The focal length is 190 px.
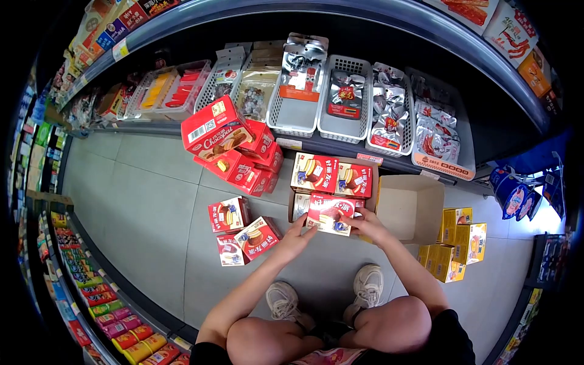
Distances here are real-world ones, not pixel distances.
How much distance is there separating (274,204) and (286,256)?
33.7cm

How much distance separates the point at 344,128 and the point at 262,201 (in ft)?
1.20

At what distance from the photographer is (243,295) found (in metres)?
0.27

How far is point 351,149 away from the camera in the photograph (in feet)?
1.54

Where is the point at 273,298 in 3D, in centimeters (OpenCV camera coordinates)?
(-6.2, 36.8, 51.2)

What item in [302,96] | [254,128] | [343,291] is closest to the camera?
[254,128]

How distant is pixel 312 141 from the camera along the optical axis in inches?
19.28

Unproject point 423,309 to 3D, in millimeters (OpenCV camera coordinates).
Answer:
(195, 189, 178)

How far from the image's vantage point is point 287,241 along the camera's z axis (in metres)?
0.34

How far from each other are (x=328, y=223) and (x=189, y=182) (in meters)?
0.56

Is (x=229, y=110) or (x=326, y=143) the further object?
(x=326, y=143)

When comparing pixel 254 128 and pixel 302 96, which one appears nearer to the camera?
pixel 254 128

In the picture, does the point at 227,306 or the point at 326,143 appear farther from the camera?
the point at 326,143

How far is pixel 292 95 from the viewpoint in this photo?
477mm

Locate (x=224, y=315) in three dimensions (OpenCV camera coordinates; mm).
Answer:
(-117, 228, 247)

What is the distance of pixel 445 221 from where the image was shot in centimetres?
41.9

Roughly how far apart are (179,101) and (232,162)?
330 millimetres

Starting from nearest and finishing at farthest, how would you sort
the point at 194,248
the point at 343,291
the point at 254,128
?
the point at 254,128, the point at 343,291, the point at 194,248

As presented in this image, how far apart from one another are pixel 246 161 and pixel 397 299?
41.2 cm

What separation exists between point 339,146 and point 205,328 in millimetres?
511

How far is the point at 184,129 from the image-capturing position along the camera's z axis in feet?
1.00

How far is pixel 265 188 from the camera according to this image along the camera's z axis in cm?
55.9

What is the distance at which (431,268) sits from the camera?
0.43 meters
